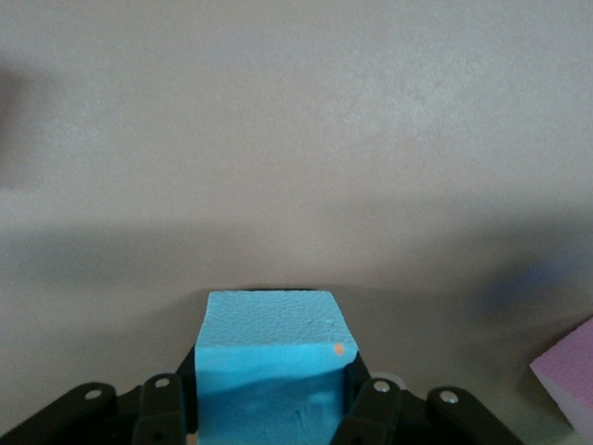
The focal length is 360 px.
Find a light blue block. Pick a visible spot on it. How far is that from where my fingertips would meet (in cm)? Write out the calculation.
Where the fingertips would meet: pixel (276, 362), depth: about 16.4 cm
Light blue block: pixel (274, 349), depth: about 12.4 cm
Forward = object depth - fingertip depth = 12.4 - 16.4 = -4.0 cm
Right of the fingertips: about 0.2 cm
Down from the fingertips: about -1.9 cm
Distance = sqrt(forward^2 + right^2 + down^2) = sqrt((-4.0)^2 + 0.2^2 + (-1.9)^2) = 4.4 cm
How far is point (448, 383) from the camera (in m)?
0.216
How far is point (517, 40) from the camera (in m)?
0.188
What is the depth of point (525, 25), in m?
0.187
